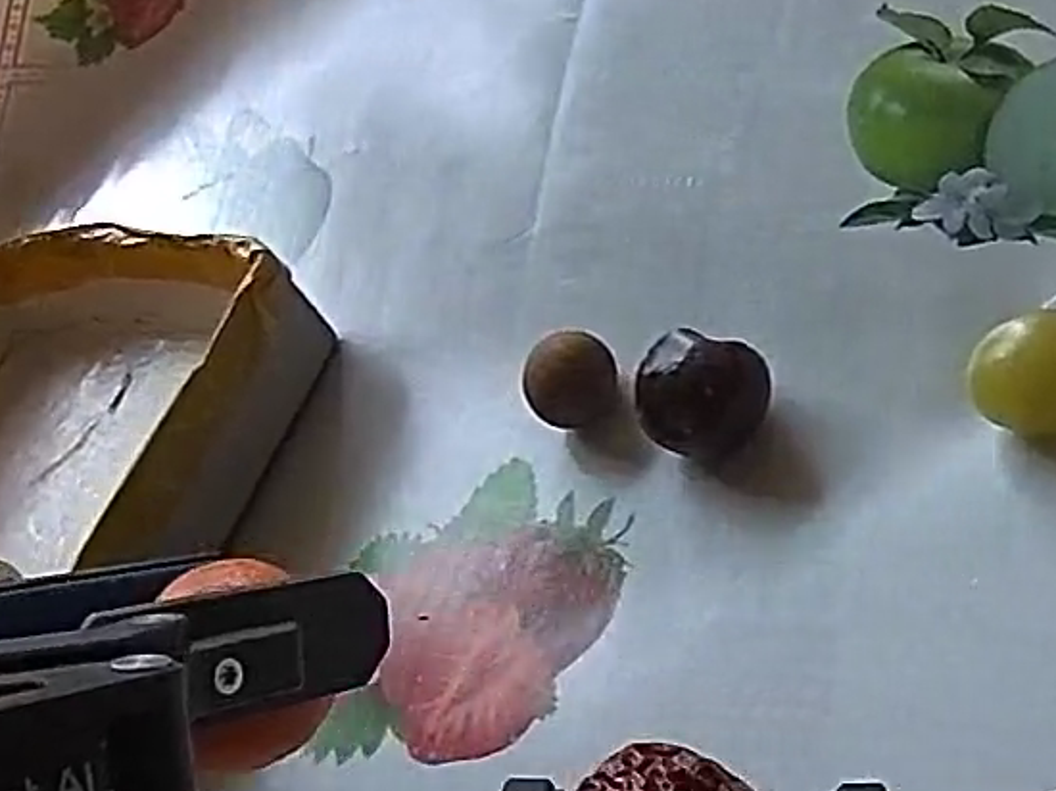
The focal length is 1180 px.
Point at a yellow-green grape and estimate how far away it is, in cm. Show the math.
Pixel: (1033, 375)
Edge pixels: (1033, 311), (1033, 436)
Size in the image = 436 - 311 = 125 px
True size ≈ 2.4 cm
Depth = focal length * true size / size in the image = 1180 * 2.4 / 125 = 22.7 cm
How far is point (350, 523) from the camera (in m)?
0.29
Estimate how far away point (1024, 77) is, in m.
0.27
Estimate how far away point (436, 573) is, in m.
0.27
